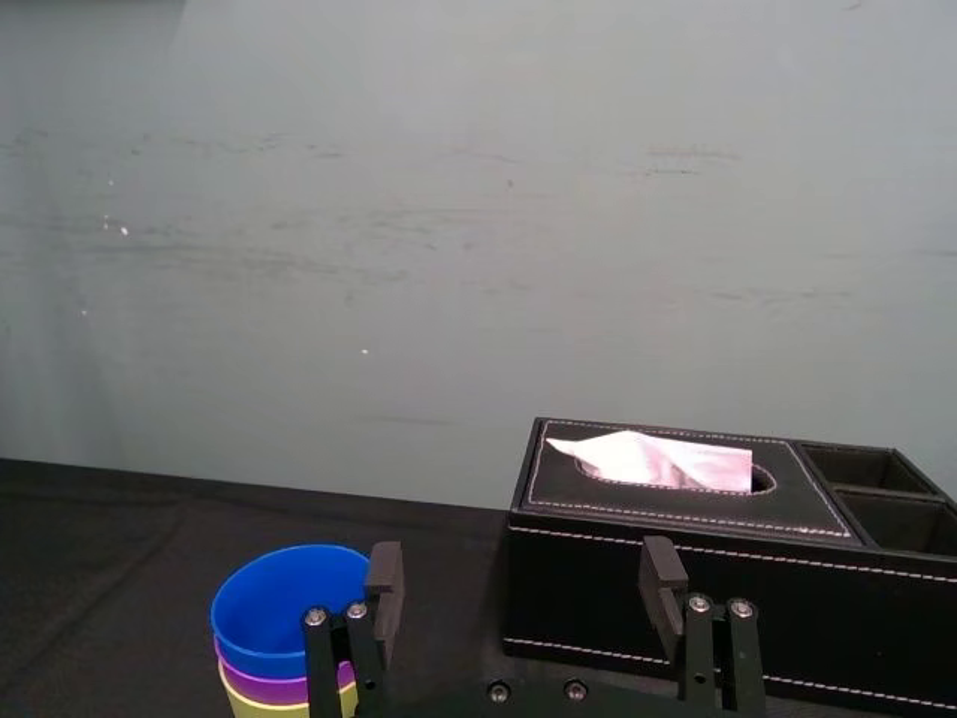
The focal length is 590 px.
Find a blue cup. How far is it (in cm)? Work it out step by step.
Pixel: (260, 605)
Edges: (234, 666), (329, 544)
Apparent size = sqrt((329 - 234)^2 + (666 - 544)^2) = 155 px
True size: about 5.9 cm
Distance = focal length * true size / apparent size = 590 * 5.9 / 155 = 22.5 cm
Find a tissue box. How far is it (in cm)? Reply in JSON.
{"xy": [839, 545], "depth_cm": 28.0}
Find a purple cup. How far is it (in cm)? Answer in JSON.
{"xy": [277, 691], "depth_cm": 20.5}
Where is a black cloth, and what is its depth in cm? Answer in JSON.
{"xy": [117, 560], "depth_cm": 40.6}
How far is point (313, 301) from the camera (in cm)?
72.8
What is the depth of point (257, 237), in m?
0.714
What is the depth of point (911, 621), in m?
0.282
